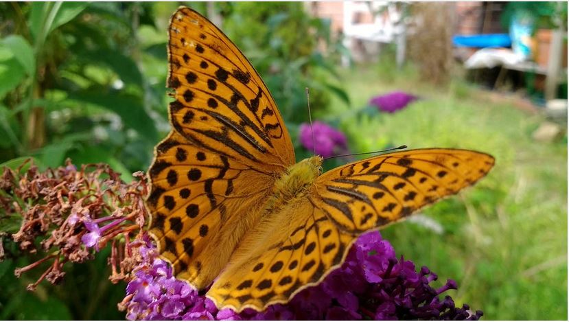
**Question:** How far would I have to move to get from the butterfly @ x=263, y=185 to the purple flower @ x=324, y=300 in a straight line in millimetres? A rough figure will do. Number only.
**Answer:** 29

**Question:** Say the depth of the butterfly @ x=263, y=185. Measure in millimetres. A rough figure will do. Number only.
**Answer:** 148

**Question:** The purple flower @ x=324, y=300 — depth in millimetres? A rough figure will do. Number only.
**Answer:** 132

